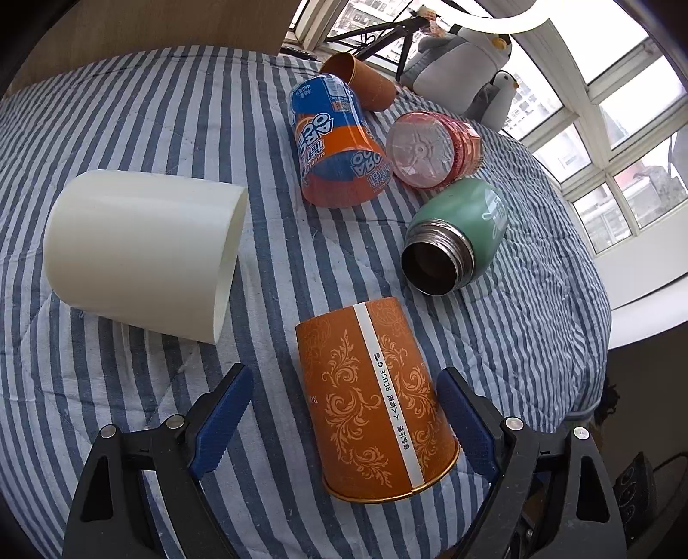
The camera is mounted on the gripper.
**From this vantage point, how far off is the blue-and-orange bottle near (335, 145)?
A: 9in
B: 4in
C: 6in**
C

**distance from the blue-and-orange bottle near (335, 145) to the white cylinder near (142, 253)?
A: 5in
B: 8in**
A

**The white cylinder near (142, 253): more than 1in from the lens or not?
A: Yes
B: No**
A

